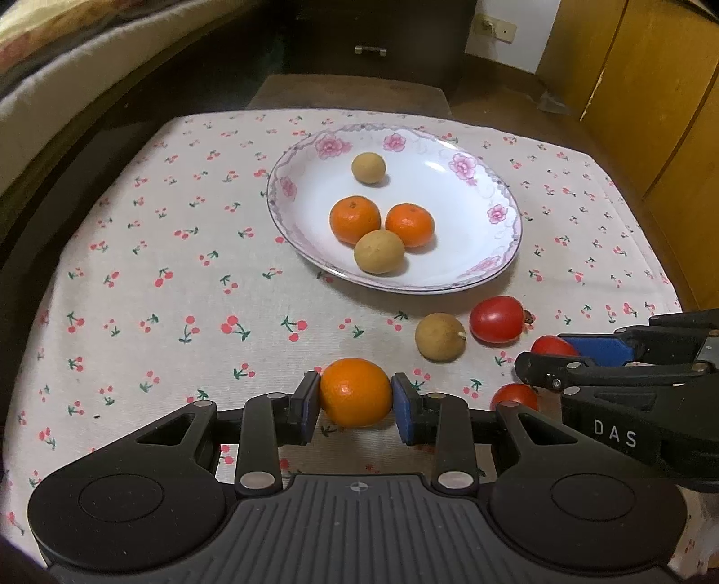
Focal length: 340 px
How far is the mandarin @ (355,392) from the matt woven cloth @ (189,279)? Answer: 0.145 m
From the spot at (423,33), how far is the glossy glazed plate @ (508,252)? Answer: 0.918 m
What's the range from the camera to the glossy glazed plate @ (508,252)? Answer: 0.206 m
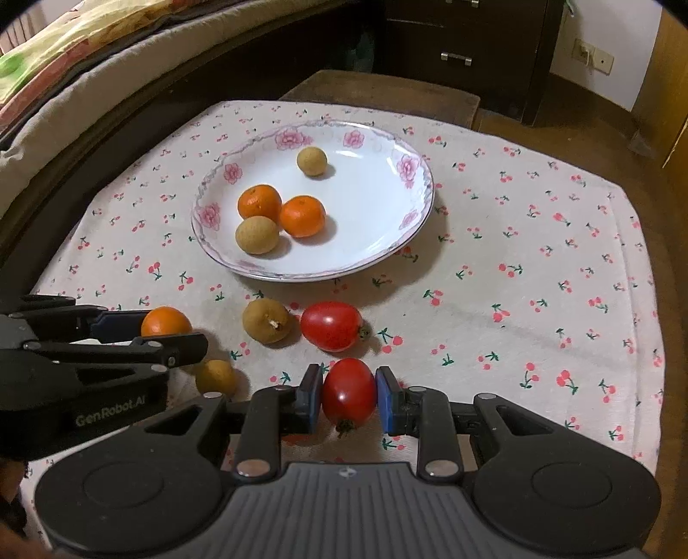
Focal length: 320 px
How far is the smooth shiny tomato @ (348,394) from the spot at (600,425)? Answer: 0.175 m
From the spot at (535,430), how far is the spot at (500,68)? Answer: 1.019 m
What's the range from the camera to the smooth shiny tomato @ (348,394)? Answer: 0.128 m
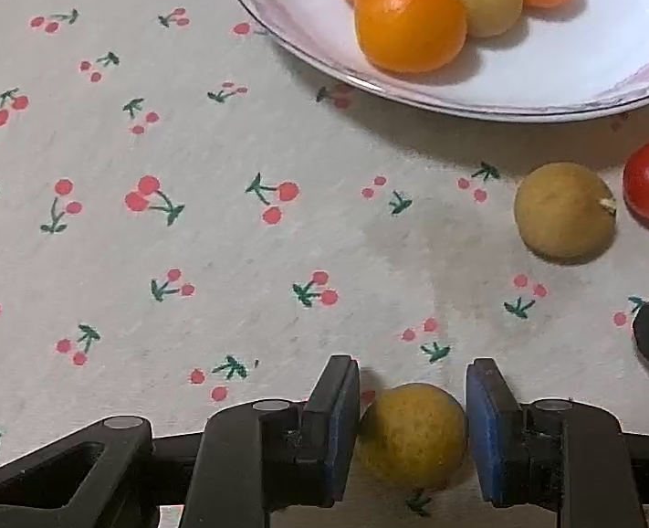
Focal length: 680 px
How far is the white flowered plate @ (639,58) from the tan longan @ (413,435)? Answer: 0.157 m
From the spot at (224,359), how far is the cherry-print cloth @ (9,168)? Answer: 0.098 m
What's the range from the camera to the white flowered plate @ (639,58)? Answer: 0.213 m
